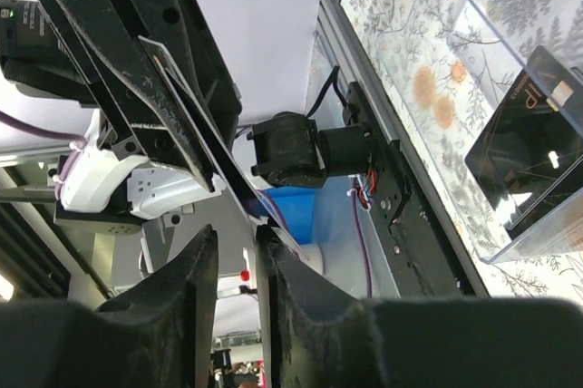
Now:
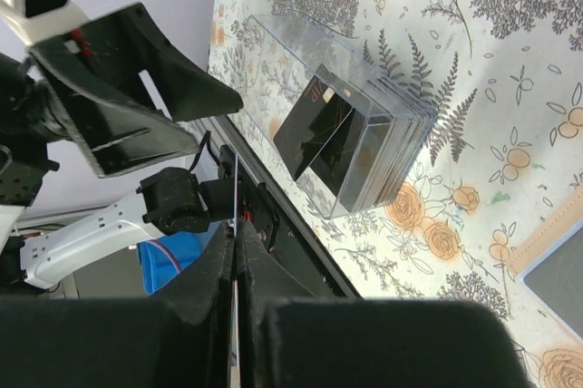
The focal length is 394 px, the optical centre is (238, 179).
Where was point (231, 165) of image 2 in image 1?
[359, 108]
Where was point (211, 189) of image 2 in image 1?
[331, 140]
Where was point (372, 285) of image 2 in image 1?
hidden
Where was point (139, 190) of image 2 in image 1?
[250, 136]
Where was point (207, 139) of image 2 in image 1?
[334, 74]
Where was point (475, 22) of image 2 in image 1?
out of view
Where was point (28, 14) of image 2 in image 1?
moved
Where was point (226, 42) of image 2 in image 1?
out of view
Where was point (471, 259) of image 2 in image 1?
out of view
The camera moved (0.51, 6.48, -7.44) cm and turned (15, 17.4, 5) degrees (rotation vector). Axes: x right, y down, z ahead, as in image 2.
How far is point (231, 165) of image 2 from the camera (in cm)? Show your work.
Match in image 1: (359, 108)
Lens distortion: small
With the camera's turn undone = (359, 108) rotated by (-15, -17.4, -5) degrees = (233, 209)
Disparity in y = 209 - 165 = 44 px
Pixels from centre = 209 - 179 = 30 px
Depth = (focal length · move down - pixels from centre · move ahead) / disparity = (394 · 6.48 - 30 · (-7.44)) / 44 = (2553.12 - (-223.2)) / 44 = 2776.32 / 44 = 63.1 cm
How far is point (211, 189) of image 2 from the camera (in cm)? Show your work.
Match in image 1: (331, 140)
Lens distortion: small
With the camera's turn undone = (331, 140) rotated by (-15, -17.4, -5) degrees = (210, 242)
Disparity in y = 242 - 189 = 53 px
Pixels from centre = 242 - 179 = 63 px
Depth = (focal length · move down - pixels from centre · move ahead) / disparity = (394 · 6.48 - 63 · (-7.44)) / 53 = (2553.12 - (-468.72)) / 53 = 3021.84 / 53 = 57.0 cm
